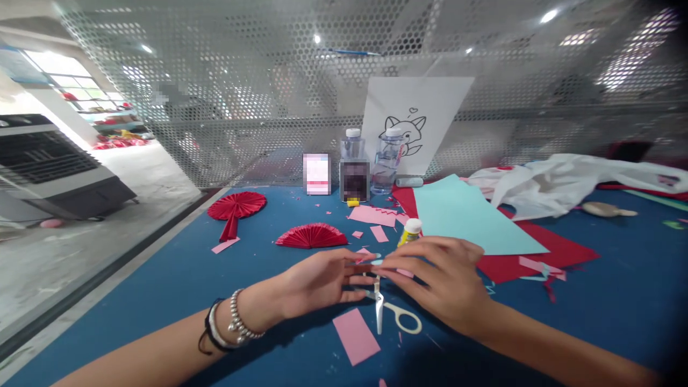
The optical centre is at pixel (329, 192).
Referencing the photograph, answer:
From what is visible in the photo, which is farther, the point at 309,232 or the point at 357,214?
the point at 357,214

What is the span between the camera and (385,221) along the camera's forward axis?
0.396m

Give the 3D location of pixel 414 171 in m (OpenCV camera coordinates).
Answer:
(0.262, -0.088, 0.519)

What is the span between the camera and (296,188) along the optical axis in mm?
570

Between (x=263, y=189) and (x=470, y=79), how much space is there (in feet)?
2.065

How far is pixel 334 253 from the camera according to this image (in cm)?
19.9

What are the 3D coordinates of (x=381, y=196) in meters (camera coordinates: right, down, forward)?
(0.153, 0.013, 0.500)

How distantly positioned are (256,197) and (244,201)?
34 mm

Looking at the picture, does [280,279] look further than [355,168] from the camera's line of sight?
No

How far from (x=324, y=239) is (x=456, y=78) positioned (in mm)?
508

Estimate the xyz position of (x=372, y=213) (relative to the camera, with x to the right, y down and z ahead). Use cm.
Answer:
(10.8, 6.7, 42.5)

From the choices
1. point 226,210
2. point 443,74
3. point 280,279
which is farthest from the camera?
point 226,210

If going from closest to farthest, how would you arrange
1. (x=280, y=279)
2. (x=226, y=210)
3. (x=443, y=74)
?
(x=280, y=279) → (x=443, y=74) → (x=226, y=210)

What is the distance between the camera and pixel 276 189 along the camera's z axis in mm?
570

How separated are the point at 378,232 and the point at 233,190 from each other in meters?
0.499

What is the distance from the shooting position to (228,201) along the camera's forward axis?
479 millimetres

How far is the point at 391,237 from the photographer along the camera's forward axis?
35.5 centimetres

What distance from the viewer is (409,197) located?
1.573 feet

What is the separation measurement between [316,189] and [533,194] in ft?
1.785

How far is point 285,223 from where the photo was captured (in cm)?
40.6

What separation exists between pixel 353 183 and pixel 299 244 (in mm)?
231

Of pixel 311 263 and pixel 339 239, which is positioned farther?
pixel 339 239

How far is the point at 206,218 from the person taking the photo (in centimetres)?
43.8
